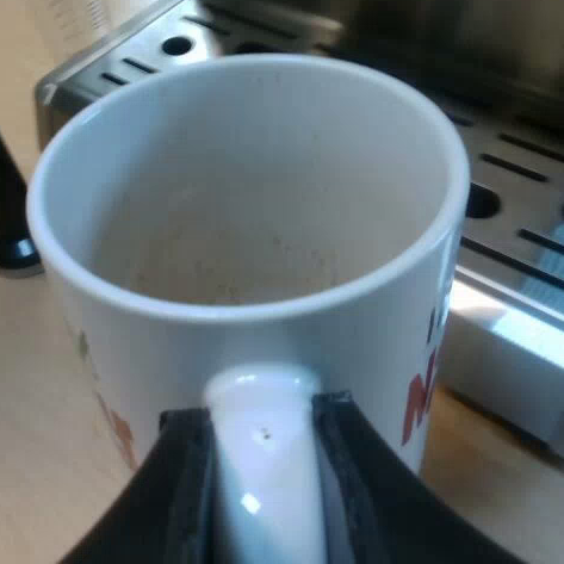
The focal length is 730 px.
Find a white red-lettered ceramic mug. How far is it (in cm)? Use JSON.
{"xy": [283, 191], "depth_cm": 18.1}
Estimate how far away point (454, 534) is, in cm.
7.3
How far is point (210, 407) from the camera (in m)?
0.114
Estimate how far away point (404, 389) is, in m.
0.145
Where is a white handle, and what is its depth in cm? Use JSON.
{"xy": [270, 515], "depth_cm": 9.5}
